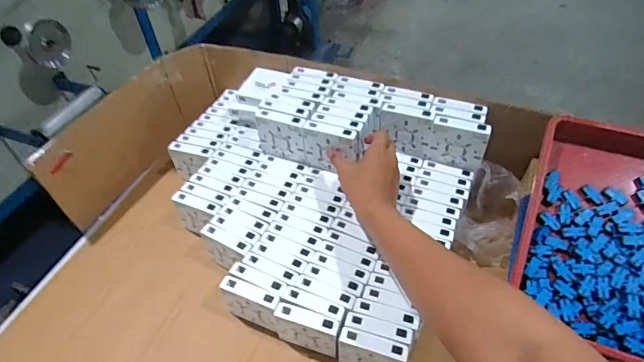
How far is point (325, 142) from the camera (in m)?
0.66
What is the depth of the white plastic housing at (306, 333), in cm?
55.5
